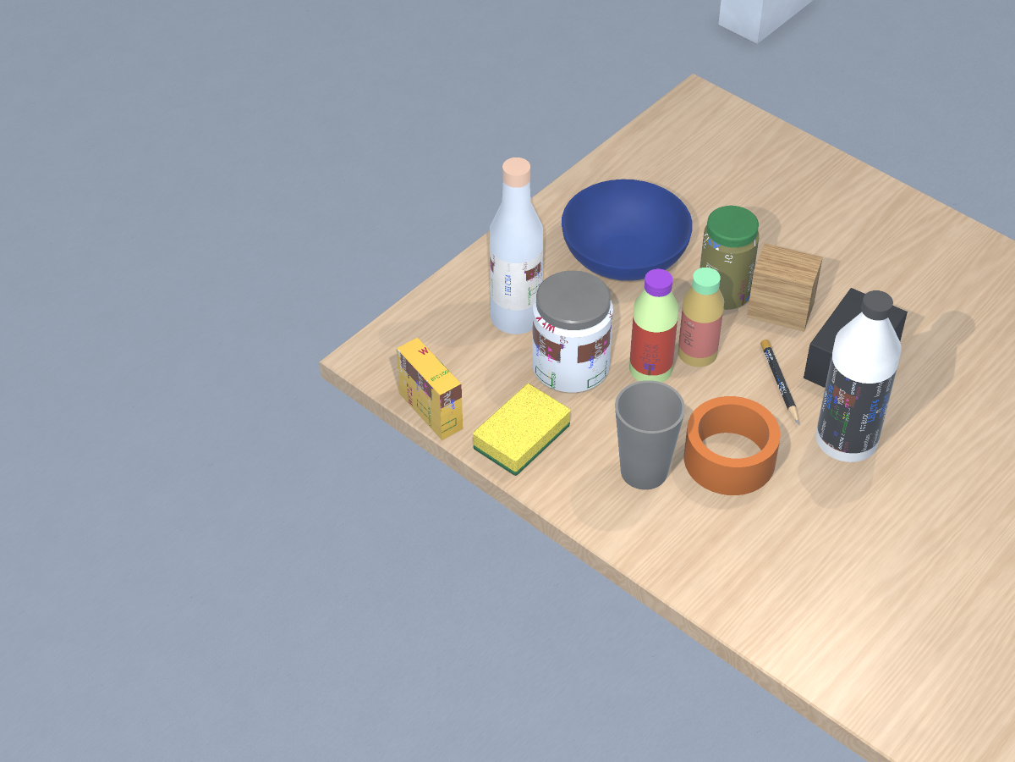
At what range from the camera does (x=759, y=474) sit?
1819mm

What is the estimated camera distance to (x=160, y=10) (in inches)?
145.82

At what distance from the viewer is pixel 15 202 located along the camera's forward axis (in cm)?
329.5

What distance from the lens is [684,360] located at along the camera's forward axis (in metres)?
1.959

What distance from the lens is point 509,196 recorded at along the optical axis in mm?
1856

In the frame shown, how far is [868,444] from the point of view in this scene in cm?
184.8

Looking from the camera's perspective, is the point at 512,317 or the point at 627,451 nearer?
the point at 627,451

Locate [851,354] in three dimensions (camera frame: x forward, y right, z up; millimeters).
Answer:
(1755, 353, 27)

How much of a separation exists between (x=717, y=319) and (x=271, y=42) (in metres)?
1.980

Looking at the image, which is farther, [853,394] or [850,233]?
[850,233]

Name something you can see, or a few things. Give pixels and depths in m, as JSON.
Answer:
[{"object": "jar", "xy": [572, 331], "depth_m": 1.856}]

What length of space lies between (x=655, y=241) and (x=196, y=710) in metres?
1.031

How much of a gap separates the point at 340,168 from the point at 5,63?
796mm

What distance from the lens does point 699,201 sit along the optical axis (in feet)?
7.033

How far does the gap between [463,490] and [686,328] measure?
97.2 centimetres

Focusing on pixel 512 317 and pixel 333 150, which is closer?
pixel 512 317

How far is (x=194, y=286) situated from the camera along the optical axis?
10.310ft

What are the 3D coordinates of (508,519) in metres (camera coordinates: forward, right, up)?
(2.785, 0.002, -0.225)
